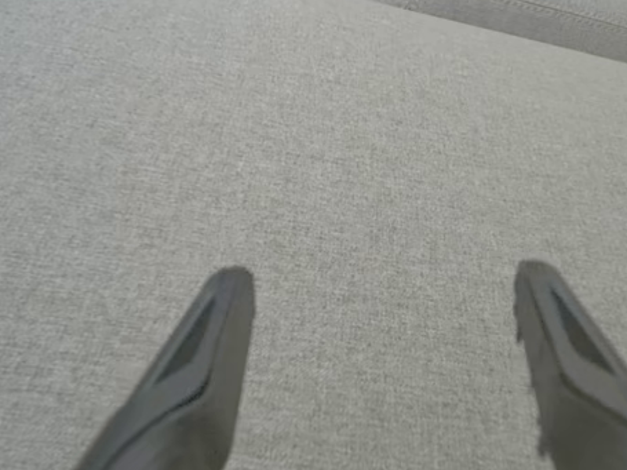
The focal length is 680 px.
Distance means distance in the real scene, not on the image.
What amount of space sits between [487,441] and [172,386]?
128mm

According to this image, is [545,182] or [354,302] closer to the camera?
[354,302]

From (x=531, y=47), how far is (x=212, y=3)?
0.618 ft

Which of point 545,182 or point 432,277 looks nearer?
point 432,277

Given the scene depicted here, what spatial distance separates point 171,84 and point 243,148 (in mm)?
49

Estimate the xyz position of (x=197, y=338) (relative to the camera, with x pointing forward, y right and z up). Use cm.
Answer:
(9.1, -1.5, -1.4)

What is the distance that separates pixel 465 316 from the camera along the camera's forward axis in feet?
0.709

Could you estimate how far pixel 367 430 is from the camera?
183 millimetres

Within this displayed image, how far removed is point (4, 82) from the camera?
0.268 metres

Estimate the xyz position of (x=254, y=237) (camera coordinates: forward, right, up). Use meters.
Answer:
(0.226, -0.019, -0.001)

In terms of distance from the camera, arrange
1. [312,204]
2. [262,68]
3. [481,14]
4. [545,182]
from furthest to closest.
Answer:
1. [481,14]
2. [262,68]
3. [545,182]
4. [312,204]

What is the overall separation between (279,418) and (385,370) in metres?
0.035

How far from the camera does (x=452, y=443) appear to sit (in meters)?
0.184

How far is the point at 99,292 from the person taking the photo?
0.660 ft

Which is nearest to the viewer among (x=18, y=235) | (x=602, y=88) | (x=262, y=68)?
(x=18, y=235)

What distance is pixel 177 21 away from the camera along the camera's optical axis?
332mm

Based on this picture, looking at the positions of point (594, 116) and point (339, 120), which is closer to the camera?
point (339, 120)

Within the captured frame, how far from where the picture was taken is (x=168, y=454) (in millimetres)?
77

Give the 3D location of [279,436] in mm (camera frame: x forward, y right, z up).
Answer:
(179, -9, -53)

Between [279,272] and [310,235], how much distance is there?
21 mm

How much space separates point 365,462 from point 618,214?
0.526 ft

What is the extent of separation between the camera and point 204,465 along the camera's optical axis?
83 mm

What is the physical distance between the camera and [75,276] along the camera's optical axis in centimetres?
20.3
